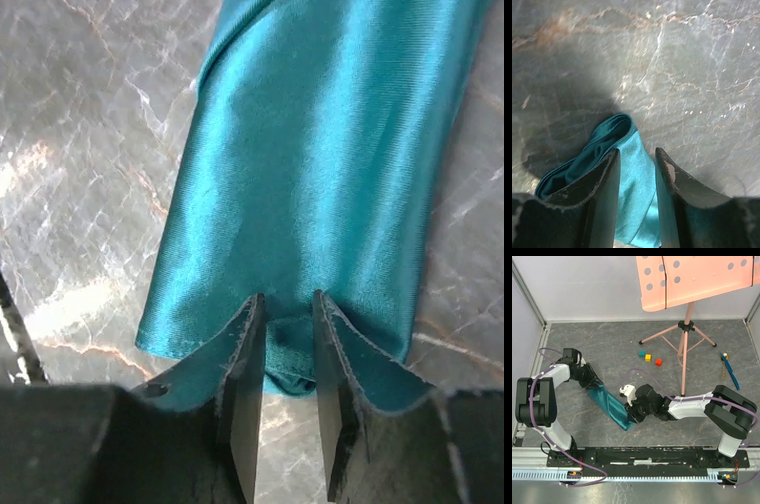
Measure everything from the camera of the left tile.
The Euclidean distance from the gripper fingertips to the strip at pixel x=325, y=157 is 4.9 centimetres.
